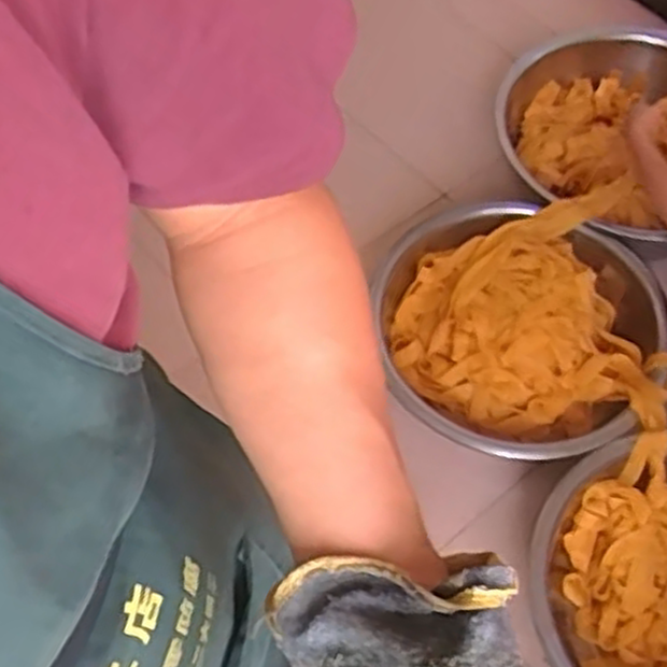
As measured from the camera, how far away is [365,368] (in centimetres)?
38.0

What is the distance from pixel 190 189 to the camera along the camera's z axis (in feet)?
1.07

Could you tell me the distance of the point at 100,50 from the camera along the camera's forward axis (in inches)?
10.13

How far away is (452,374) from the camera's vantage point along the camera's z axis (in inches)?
57.78

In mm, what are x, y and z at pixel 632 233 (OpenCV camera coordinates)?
(557, -185, 1539)

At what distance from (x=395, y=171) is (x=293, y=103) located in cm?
162.6

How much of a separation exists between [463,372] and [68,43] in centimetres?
125.6

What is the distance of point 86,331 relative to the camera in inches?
11.12

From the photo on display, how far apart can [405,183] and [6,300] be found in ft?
5.57

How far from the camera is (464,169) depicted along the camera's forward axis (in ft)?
6.11

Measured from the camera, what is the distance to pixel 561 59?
72.49 inches

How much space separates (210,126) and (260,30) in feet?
0.12

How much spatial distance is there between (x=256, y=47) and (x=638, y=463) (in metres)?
1.19

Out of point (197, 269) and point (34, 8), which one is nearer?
point (34, 8)

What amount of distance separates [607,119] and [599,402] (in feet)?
2.09

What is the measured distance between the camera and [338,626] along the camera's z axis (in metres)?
0.33

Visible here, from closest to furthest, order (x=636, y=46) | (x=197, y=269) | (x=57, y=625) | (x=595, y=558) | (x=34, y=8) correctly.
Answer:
1. (x=34, y=8)
2. (x=57, y=625)
3. (x=197, y=269)
4. (x=595, y=558)
5. (x=636, y=46)

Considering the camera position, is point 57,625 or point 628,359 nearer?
point 57,625

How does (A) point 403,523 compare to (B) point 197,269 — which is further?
(B) point 197,269

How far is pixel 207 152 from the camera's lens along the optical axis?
313 millimetres

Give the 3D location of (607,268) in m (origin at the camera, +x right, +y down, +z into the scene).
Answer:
(0.523, -0.123, 1.574)

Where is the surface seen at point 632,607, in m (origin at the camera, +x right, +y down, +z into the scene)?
(0.470, 0.430, 1.258)

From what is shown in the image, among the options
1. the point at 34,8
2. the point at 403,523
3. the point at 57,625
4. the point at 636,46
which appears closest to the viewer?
the point at 34,8
